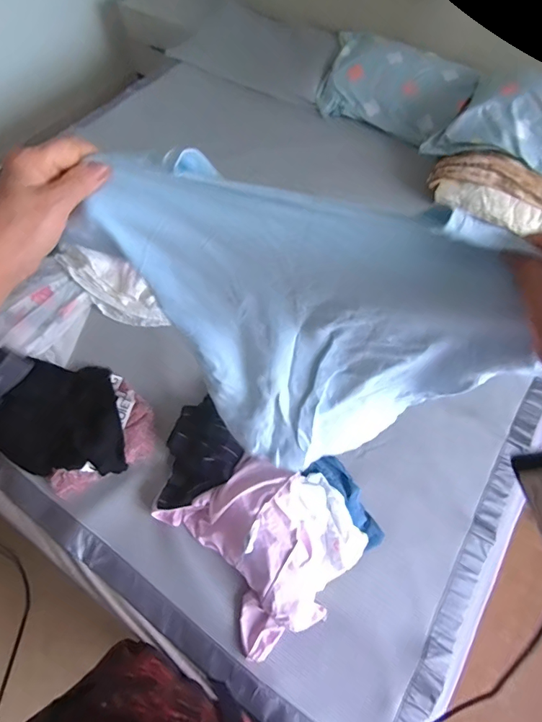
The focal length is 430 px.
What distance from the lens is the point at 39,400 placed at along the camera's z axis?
0.98 m

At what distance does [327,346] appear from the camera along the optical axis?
0.49m

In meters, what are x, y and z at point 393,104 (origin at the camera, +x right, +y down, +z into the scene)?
(0.444, -0.934, 1.549)

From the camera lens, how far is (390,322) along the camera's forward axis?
16.61 inches

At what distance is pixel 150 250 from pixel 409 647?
2.776ft

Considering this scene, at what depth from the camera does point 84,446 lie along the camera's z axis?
0.97m

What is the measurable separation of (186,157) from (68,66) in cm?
248.3

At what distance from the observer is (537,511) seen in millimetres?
302

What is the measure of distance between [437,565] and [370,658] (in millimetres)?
219

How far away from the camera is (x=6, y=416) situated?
963 mm

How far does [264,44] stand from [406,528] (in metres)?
1.87

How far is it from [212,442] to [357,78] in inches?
58.27

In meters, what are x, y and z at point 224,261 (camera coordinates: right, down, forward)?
(-0.045, -0.096, 0.411)

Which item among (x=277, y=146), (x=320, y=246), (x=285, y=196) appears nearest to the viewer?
(x=285, y=196)

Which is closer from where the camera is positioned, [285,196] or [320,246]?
[285,196]

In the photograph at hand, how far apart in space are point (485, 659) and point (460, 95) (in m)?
1.79

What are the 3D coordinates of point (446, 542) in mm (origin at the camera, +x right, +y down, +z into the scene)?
(368, 380, 894)

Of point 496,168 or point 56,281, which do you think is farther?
point 496,168

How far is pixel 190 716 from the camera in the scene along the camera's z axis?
43.9 cm

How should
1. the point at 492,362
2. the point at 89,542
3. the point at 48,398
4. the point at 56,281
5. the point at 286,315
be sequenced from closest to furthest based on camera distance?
the point at 492,362 → the point at 286,315 → the point at 89,542 → the point at 48,398 → the point at 56,281

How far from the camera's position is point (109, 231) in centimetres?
37.9

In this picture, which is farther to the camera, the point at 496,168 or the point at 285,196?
the point at 496,168

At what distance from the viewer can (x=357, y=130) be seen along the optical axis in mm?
1578
